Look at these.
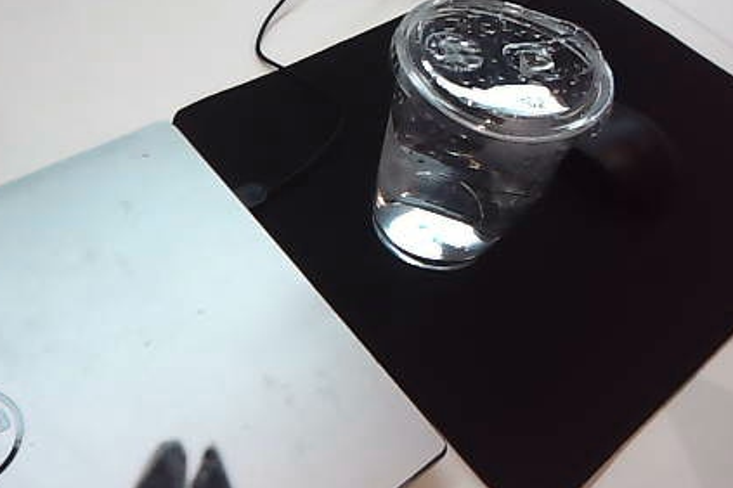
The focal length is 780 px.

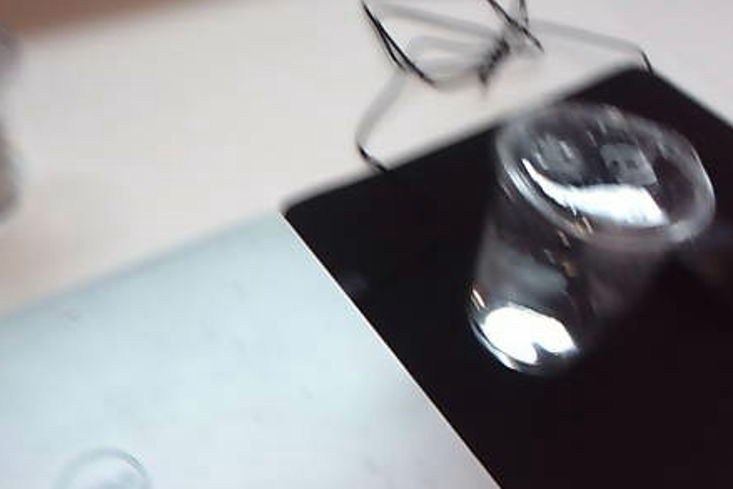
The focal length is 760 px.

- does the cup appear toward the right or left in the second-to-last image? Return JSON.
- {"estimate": "right"}
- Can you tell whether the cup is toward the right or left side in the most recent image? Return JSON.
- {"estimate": "right"}
